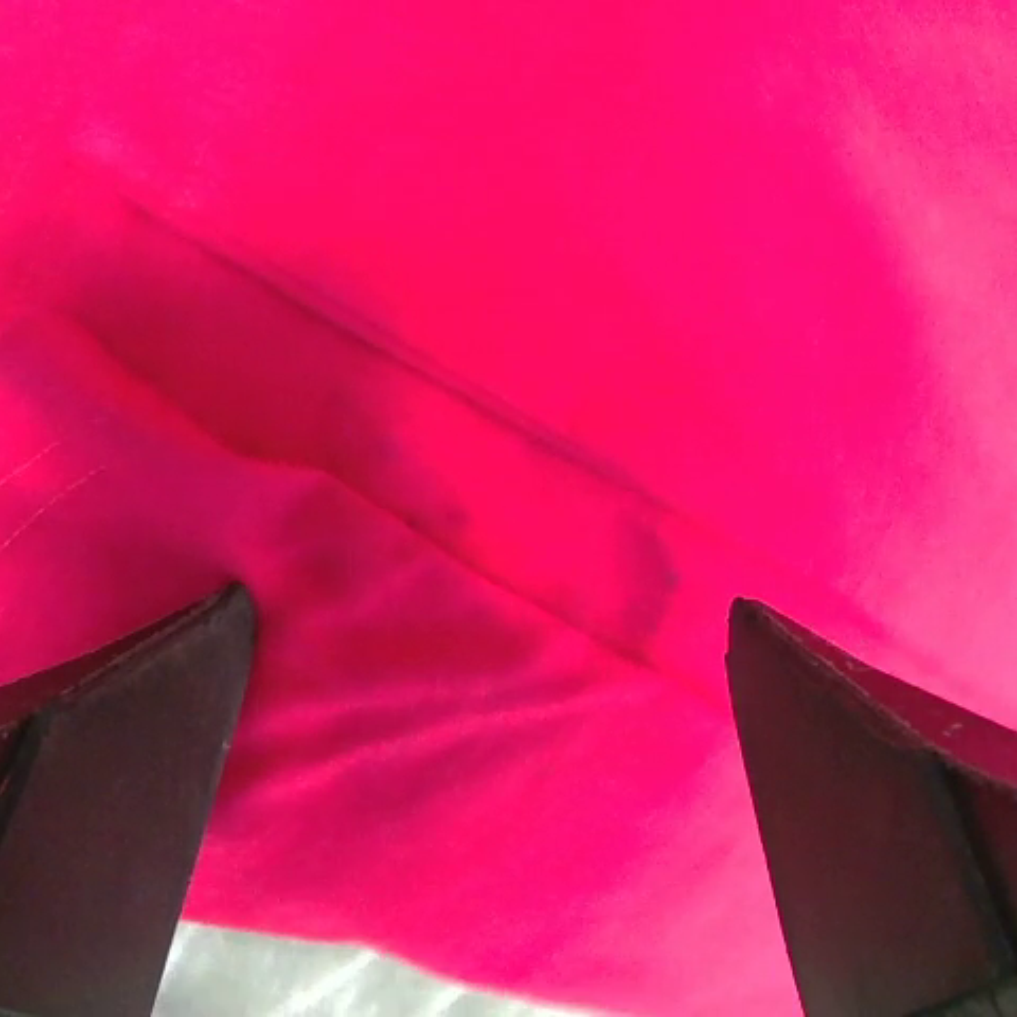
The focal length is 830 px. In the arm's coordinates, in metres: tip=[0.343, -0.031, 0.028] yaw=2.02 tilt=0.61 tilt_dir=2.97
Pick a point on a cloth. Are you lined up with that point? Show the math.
Cloth: at (541, 318)
Where the gripper would land if lowered straight down: (458, 575)
Error right in the picture: about 0.017 m
Error up in the picture: about 0.049 m
Picture right, in the arm's axes = (cos(yaw), sin(yaw)) = (cos(2.02), sin(2.02)) = (-0.434, 0.901)
Picture up, in the arm's axes = (-sin(yaw), cos(yaw)) = (-0.901, -0.434)
Move = error right * picture right + error up * picture up = 0.017 * (-0.434, 0.901) + 0.049 * (-0.901, -0.434) = (-0.052, -0.006) m
Target = tip + move = (0.343, -0.031) + (-0.052, -0.006) = (0.291, -0.037) m
Length of the move = sqrt((-0.052)^2 + (-0.006)^2) = 0.052 m
Lined up (within 0.02 m)? 0.052 >= 0.02, so no
